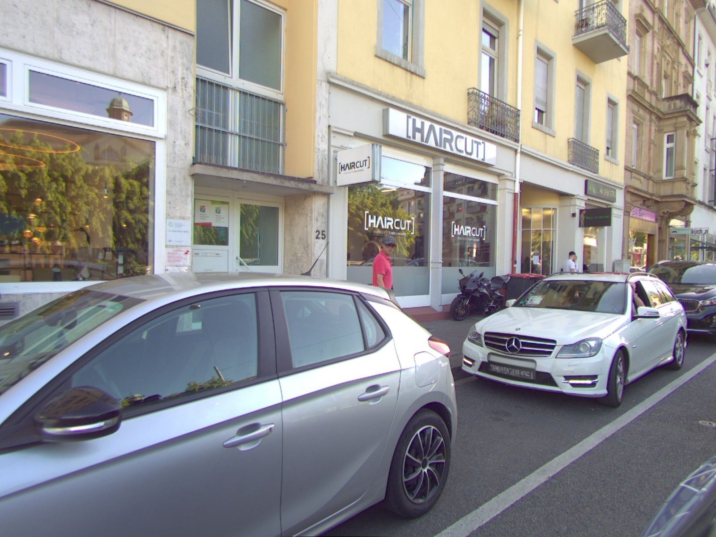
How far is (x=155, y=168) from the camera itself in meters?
5.77

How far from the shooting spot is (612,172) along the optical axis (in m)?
17.5

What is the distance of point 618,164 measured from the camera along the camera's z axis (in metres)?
17.9

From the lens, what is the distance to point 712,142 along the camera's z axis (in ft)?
97.3

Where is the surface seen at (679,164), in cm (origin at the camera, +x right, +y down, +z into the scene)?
(1497, -471, 2145)

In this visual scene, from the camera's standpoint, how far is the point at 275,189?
25.6ft

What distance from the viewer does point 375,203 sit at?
1611 centimetres

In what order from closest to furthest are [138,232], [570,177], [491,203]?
1. [138,232]
2. [491,203]
3. [570,177]

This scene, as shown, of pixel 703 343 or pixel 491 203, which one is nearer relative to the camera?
pixel 703 343

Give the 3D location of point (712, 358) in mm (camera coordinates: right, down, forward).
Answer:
(5723, 1404, 7501)

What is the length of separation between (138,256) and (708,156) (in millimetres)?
34339

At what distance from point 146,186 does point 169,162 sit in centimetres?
91

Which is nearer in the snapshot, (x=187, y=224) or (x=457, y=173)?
(x=187, y=224)

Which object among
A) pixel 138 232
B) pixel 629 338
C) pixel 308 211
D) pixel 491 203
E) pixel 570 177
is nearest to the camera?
pixel 629 338

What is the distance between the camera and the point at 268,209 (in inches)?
343

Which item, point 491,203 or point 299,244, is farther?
point 491,203

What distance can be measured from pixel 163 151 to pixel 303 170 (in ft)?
8.31

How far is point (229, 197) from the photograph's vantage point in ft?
24.6

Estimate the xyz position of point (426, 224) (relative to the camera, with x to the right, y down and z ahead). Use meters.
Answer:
(1.58, -0.98, 10.40)

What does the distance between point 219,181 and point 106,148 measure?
124 inches

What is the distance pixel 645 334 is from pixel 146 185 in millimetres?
7012

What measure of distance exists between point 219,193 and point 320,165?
5.86ft

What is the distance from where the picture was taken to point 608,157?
1717 centimetres
